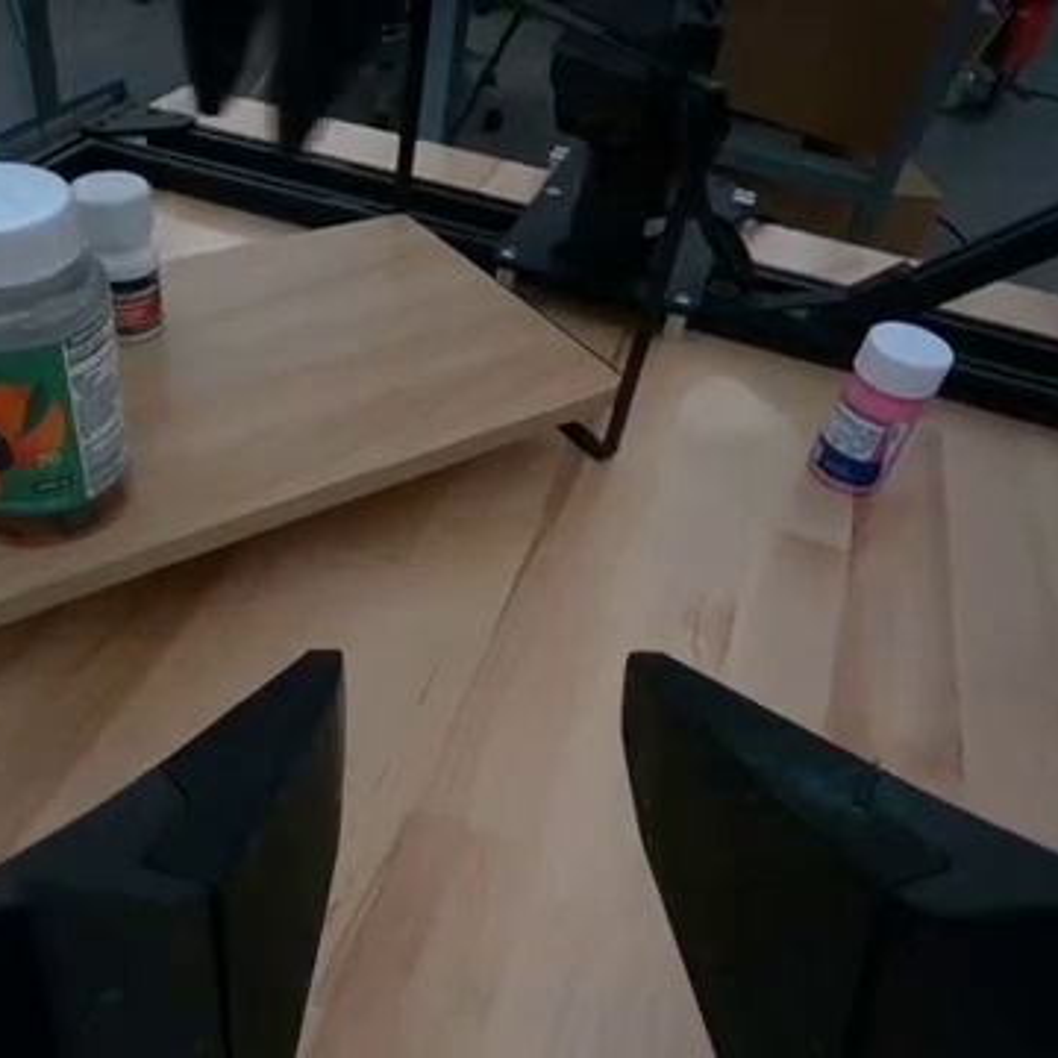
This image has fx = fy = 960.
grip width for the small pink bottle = 3 cm
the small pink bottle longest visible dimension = 8 cm
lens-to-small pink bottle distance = 43 cm
